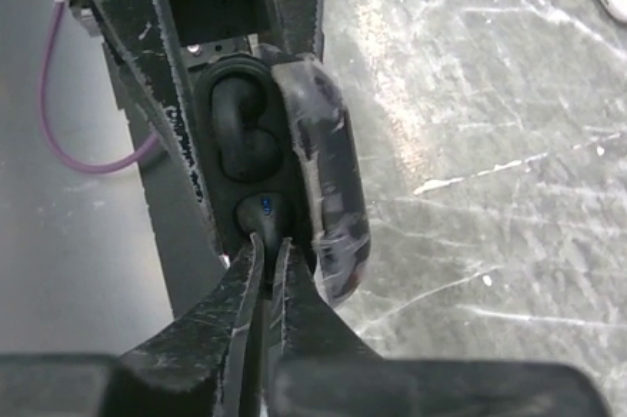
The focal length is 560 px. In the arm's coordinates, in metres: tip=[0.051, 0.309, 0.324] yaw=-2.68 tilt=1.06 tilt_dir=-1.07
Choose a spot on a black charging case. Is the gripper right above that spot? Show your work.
Black charging case: at (324, 176)
Going straight down, the gripper lands at: (321, 279)
Gap right in the image ≈ 0.016 m
Gap up in the image ≈ 0.016 m
Image right, in the arm's axes = (cos(yaw), sin(yaw)) = (cos(-2.68), sin(-2.68)) = (-0.895, -0.445)
Image up, in the arm's axes = (-sin(yaw), cos(yaw)) = (0.445, -0.895)
Move = gap right × image right + gap up × image up = 0.016 × (-0.895, -0.445) + 0.016 × (0.445, -0.895) = (-0.007, -0.021) m
New position = tip + move = (0.051, 0.309) + (-0.007, -0.021) = (0.044, 0.288) m
Distance to move = √((-0.007)² + (-0.021)²) = 0.022 m
Lined up (within 0.02 m)? 0.022 ≥ 0.02, so no
